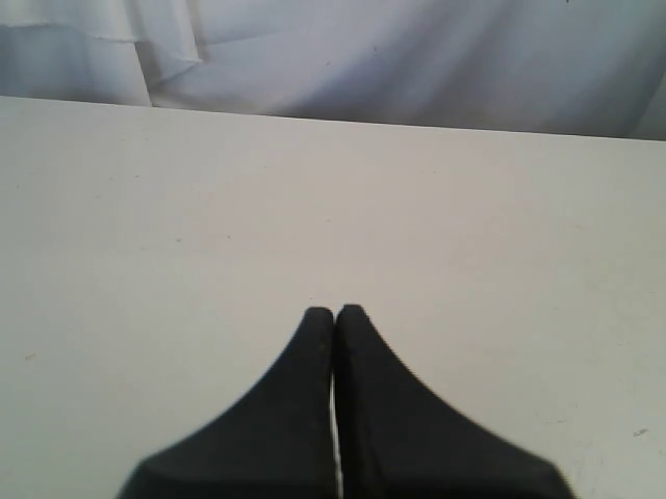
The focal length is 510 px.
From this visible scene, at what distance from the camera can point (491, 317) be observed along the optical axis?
0.378 metres

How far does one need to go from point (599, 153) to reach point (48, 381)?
0.601 m

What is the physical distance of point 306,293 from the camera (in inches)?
15.45

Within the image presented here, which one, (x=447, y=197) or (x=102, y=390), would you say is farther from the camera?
(x=447, y=197)

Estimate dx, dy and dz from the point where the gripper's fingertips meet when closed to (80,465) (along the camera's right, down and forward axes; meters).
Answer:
(-0.135, 0.096, 0.156)

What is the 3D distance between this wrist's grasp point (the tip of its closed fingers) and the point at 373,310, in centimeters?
26.4

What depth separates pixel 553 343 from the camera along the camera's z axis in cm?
36.0

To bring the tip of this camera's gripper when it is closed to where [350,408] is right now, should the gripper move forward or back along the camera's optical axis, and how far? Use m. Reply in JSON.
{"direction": "back", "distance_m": 0.036}

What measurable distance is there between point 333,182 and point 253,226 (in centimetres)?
11.2

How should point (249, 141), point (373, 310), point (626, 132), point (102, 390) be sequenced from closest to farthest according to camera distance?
point (102, 390), point (373, 310), point (249, 141), point (626, 132)

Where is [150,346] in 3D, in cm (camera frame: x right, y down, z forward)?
(-12.1, 8.1, 34.4)

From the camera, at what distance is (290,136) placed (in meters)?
0.625

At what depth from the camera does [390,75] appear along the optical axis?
0.772 meters

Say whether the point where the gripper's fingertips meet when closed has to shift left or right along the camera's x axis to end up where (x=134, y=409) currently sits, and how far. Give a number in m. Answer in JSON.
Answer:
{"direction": "left", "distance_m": 0.118}

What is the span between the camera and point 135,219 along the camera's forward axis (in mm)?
466

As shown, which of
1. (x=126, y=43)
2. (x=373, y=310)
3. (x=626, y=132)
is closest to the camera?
(x=373, y=310)

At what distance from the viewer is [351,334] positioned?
10.0 cm

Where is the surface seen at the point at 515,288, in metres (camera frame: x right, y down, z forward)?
(0.146, 0.049, 0.407)

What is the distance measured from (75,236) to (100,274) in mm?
63

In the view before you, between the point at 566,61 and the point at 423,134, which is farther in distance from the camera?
the point at 566,61

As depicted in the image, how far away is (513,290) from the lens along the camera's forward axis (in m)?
0.404

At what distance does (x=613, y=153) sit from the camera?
61.3 cm

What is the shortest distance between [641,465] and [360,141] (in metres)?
0.428

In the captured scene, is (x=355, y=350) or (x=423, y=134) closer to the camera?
(x=355, y=350)

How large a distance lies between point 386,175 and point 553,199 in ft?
0.557

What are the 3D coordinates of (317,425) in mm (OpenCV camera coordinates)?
(-2, 26, 67)

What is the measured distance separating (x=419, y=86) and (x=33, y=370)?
637 mm
